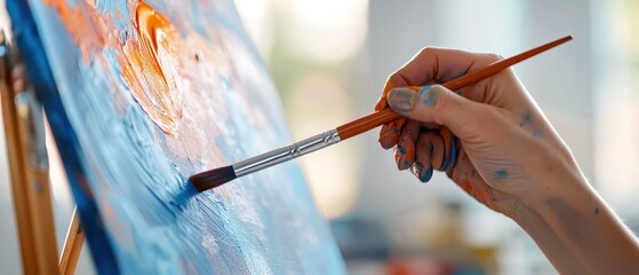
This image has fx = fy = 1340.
(1) What's the z-distance of the metal ferrule near (286,152) from the camera?
Solution: 82.8 centimeters.
(2) Is the paintbrush near (346,128) less than 53 centimeters out from the lens? Return a boolean.
Solution: False
(3) What is the depth value of the wooden brush handle near (452,86)?
Solution: 87.9 centimeters.
(4) In this picture, how far from the camera is pixel (421,135)?
Solution: 94.2 centimeters.
